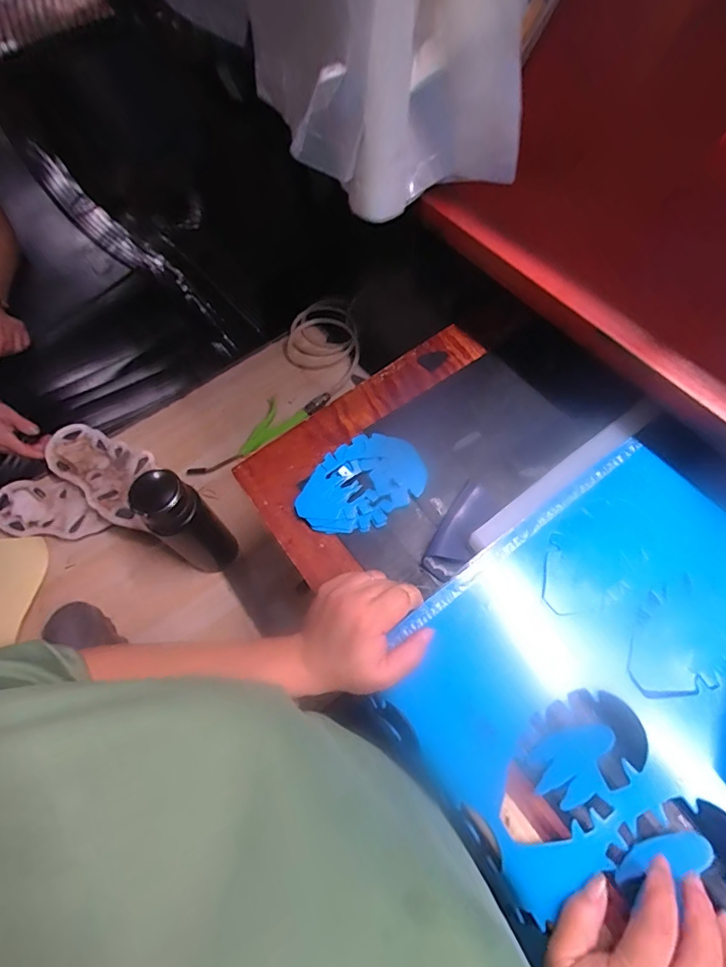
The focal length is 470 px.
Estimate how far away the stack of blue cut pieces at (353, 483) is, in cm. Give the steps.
Edges: (310, 526), (412, 444)
Real size ≈ 13.6 cm
Size in the image = sqrt((412 - 310)^2 + (526 - 444)^2) = 131 px
Depth = focal length * real size / size in the image = 470 * 13.6 / 131 = 48.8 cm
